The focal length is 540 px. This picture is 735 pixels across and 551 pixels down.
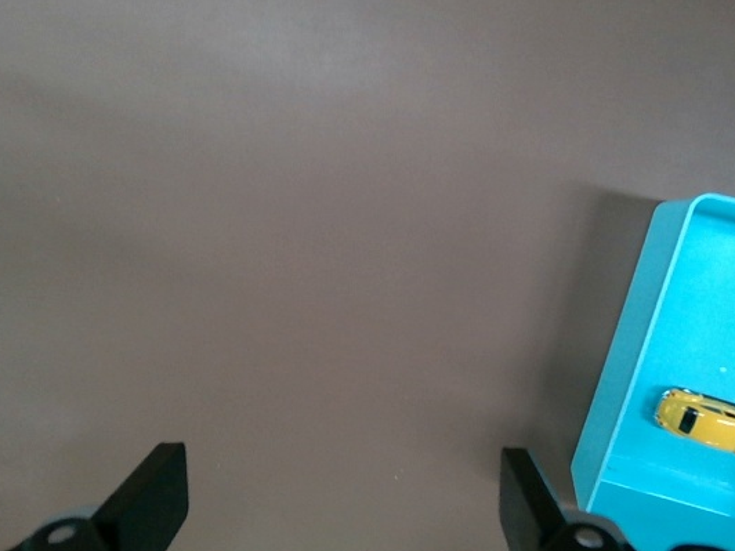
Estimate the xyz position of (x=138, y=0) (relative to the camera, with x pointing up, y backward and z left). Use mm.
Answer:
(294, -568, 244)

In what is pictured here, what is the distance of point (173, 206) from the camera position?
0.60 m

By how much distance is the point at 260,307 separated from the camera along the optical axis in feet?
1.98

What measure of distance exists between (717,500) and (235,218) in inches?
23.31

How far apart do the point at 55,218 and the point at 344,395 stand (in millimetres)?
393

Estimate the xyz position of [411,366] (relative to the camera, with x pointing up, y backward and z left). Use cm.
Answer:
(-9.9, -58.4, -4.8)

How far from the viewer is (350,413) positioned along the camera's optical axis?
605 mm

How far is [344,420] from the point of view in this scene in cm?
60.8

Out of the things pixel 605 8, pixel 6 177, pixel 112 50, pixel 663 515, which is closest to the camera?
pixel 605 8

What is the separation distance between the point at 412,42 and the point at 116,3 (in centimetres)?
32.4

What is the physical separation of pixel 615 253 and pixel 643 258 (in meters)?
0.03

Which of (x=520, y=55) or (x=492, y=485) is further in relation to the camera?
(x=492, y=485)

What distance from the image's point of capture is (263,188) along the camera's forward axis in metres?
0.58

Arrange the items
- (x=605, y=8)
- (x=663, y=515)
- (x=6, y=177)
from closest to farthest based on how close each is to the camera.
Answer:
(x=605, y=8) < (x=663, y=515) < (x=6, y=177)

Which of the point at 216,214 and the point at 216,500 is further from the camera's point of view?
the point at 216,500

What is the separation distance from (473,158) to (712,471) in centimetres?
41.0

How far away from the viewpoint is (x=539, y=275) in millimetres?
544

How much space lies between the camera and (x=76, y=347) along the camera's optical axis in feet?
2.14

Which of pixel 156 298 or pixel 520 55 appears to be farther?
pixel 156 298

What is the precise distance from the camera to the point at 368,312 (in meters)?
0.58

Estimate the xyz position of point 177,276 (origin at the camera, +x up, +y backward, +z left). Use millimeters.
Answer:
(-1, -613, 215)

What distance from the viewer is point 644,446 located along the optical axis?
554 millimetres

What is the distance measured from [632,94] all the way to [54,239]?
0.65 metres
